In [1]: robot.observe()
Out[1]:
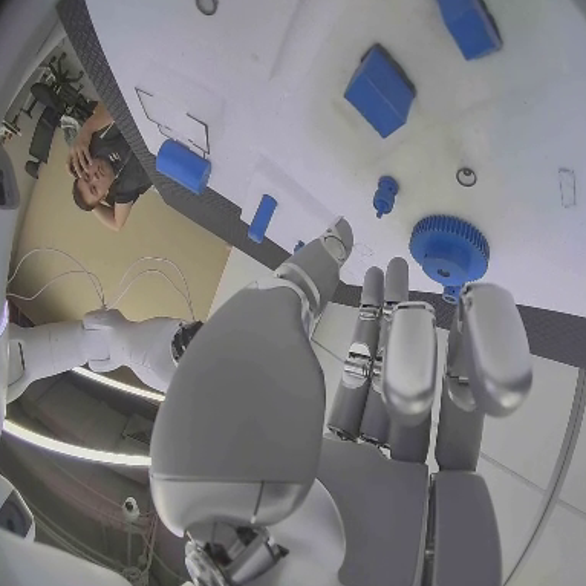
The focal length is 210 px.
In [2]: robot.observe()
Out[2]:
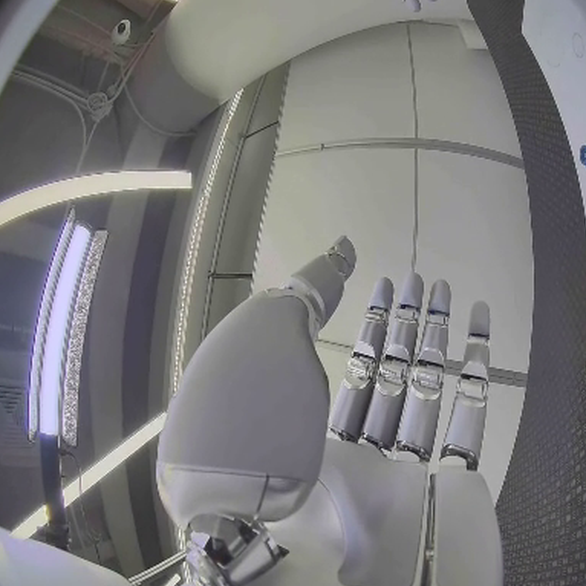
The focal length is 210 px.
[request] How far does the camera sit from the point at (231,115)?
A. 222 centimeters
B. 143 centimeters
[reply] B
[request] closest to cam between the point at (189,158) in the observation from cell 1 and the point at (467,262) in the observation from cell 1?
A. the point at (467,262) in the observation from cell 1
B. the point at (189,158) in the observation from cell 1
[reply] A
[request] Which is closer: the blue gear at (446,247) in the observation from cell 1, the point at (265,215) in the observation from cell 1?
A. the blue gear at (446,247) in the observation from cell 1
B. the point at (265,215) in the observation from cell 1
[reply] A
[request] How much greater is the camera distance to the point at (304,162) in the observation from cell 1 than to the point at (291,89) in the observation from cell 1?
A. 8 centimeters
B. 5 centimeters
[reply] B
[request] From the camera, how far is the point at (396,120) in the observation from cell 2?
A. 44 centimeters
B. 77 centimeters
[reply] B
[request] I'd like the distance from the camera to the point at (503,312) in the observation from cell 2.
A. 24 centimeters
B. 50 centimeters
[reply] B
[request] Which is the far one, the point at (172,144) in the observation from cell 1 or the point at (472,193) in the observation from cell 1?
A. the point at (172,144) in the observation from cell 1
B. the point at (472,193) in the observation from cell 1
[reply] A
